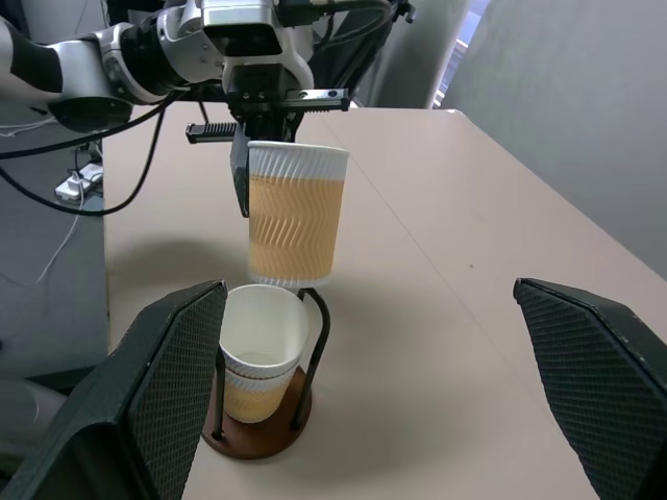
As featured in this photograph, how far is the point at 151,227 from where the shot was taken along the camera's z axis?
19.07 inches

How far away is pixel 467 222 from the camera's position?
0.643 m

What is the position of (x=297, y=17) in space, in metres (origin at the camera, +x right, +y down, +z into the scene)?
(-0.017, -0.134, 0.237)

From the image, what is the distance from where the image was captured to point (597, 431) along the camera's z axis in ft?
0.240

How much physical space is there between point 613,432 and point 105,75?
0.413 metres

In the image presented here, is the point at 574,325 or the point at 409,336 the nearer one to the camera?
the point at 574,325

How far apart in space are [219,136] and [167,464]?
26.9cm

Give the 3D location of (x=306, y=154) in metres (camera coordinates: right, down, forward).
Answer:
(-0.011, -0.055, 0.240)

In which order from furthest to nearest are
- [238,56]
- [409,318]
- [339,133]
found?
1. [339,133]
2. [409,318]
3. [238,56]

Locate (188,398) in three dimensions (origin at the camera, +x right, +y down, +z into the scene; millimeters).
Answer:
(-26, 28, 77)

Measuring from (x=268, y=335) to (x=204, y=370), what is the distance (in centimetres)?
25.0

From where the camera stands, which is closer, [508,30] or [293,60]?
[293,60]

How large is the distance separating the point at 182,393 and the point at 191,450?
12 mm

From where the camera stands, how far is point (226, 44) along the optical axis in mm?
248

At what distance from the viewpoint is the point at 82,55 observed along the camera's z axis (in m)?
0.346

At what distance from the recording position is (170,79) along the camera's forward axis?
35.0 cm

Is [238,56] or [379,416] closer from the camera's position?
[238,56]

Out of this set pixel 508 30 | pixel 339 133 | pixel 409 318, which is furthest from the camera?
pixel 508 30

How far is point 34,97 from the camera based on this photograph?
33.4cm

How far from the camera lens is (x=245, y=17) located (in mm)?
226

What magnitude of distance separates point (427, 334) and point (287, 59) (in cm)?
31.8

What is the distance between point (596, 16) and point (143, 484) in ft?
3.727

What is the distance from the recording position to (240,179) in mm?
289
